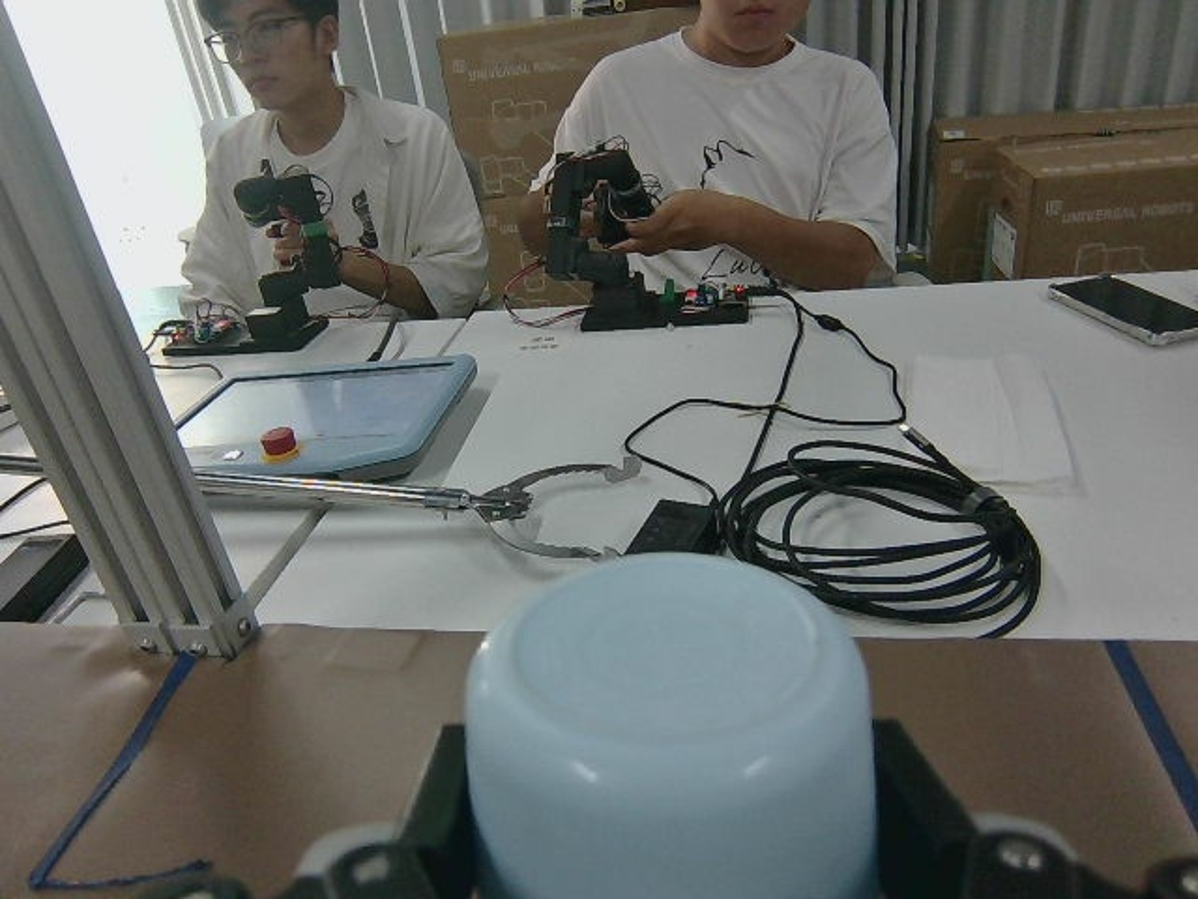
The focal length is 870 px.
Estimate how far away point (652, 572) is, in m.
0.141
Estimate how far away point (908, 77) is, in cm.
290.9
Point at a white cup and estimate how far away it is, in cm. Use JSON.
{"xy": [671, 744], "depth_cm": 10.6}
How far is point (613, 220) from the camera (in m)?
1.131
